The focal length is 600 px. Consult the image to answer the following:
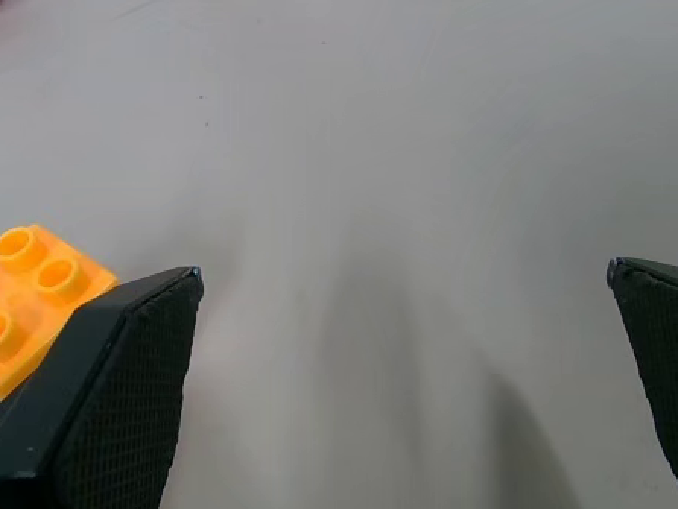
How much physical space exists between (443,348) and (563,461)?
0.120ft

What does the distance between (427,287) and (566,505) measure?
61 mm

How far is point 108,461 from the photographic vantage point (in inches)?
2.57

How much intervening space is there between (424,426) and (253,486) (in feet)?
0.129

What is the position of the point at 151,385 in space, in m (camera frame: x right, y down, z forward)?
(-0.024, 0.017, 0.078)

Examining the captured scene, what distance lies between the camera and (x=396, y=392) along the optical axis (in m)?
0.139

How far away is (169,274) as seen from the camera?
9.8 centimetres

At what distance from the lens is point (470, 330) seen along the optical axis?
14.6cm

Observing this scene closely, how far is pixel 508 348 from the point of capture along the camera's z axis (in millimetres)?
142

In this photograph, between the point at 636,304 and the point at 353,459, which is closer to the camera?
the point at 636,304

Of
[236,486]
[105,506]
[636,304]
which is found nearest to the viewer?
[105,506]

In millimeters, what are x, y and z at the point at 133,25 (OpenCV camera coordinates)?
(-89, -100, 262)

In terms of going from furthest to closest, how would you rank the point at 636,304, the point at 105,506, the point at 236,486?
the point at 236,486, the point at 636,304, the point at 105,506

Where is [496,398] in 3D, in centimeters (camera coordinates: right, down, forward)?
(3.6, 3.3, 13.4)

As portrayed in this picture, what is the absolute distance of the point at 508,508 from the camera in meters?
0.119

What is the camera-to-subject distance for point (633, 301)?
0.306 feet

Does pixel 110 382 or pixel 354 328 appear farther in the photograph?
pixel 354 328

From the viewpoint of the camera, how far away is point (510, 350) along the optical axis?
0.464 feet

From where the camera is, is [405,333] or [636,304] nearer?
[636,304]

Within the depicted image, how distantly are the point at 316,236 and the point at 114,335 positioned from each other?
4.13 inches

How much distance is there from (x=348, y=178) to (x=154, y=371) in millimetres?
118

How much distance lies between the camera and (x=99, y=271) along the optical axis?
0.131m
